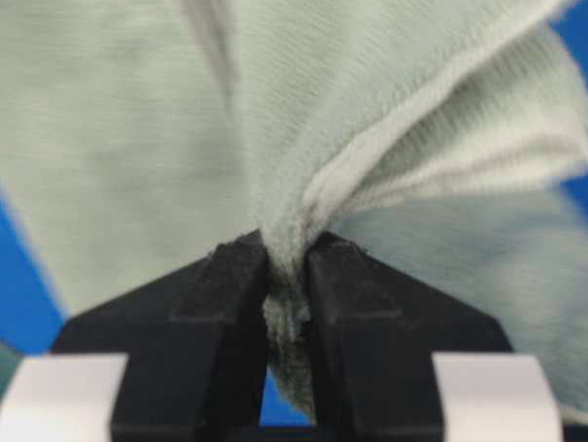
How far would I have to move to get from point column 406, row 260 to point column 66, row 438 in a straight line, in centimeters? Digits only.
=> 17.0
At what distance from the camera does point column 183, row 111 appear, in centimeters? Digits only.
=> 24.7
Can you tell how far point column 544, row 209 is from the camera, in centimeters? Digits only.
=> 24.2
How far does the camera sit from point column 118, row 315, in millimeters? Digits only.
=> 115
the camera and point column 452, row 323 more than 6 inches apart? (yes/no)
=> no
